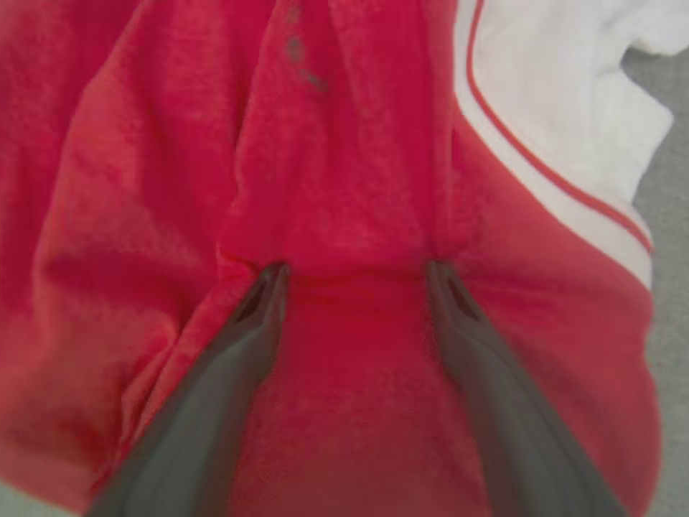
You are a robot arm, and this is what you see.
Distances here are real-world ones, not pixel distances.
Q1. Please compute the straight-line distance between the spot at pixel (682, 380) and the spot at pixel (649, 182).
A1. About 69 millimetres

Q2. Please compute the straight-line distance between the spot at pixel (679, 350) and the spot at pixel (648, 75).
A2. About 94 millimetres

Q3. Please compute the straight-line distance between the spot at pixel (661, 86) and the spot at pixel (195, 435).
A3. About 166 millimetres

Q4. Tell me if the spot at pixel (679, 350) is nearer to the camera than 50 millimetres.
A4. No

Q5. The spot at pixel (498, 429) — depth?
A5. About 61 millimetres

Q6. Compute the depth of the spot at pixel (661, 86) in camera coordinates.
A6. About 105 millimetres

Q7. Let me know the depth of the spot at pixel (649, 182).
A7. About 106 millimetres

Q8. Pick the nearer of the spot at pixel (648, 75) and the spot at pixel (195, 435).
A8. The spot at pixel (195, 435)

